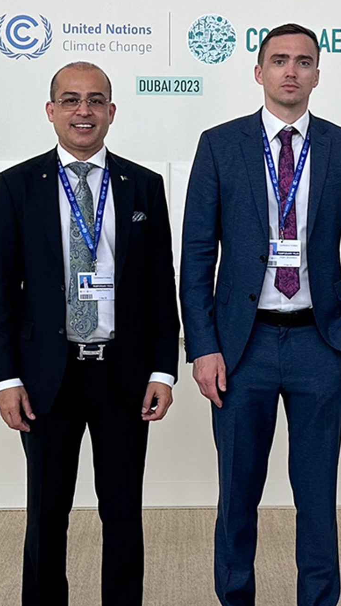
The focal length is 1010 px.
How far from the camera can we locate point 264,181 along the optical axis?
2814 millimetres

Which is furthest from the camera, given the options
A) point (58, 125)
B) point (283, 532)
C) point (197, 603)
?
point (283, 532)

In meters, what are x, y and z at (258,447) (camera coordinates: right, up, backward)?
(0.25, -0.42, -2.94)

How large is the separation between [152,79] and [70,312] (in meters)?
1.98

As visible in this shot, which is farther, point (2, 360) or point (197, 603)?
point (197, 603)

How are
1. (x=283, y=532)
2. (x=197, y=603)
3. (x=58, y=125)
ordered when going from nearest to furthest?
(x=58, y=125), (x=197, y=603), (x=283, y=532)

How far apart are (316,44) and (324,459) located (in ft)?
3.87

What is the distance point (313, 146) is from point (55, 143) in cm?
187

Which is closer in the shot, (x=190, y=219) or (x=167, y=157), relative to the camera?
(x=190, y=219)

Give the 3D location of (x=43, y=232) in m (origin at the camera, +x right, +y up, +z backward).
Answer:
(-0.34, 0.19, -2.70)

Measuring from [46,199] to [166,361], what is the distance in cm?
56

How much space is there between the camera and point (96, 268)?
2729 mm

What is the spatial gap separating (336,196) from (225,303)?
44cm

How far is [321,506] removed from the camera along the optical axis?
9.57 feet

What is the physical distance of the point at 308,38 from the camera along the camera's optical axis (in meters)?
2.80

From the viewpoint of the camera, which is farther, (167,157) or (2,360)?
(167,157)

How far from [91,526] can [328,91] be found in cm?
217

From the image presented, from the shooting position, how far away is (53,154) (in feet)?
9.16

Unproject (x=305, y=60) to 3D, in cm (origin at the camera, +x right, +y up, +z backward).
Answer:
(37, 67, -278)

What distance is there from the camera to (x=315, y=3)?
4.40 metres

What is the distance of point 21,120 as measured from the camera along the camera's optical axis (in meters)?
4.44

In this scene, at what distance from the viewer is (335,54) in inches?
175

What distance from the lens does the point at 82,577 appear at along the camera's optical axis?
12.4 feet
